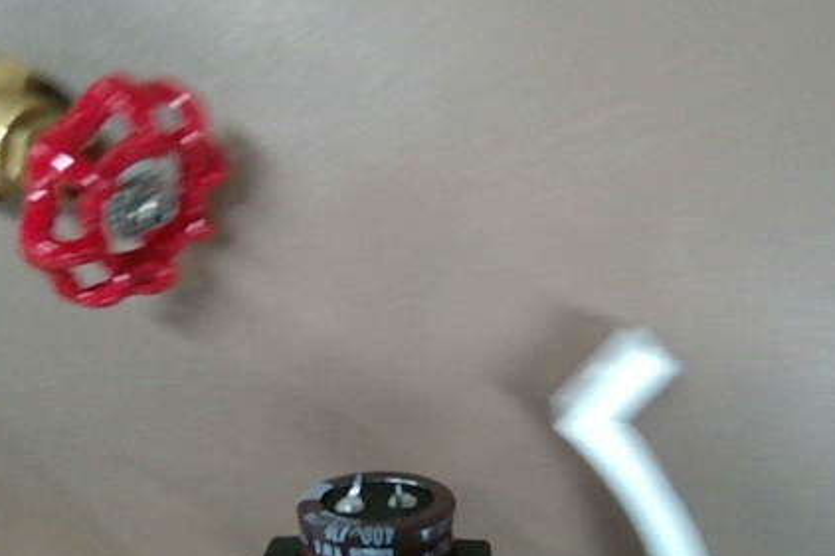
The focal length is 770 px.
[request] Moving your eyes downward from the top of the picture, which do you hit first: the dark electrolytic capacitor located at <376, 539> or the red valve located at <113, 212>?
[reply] the red valve
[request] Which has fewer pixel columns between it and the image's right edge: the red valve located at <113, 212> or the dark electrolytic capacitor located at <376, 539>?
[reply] the dark electrolytic capacitor
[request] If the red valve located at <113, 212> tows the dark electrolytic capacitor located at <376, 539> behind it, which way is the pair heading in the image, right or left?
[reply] left
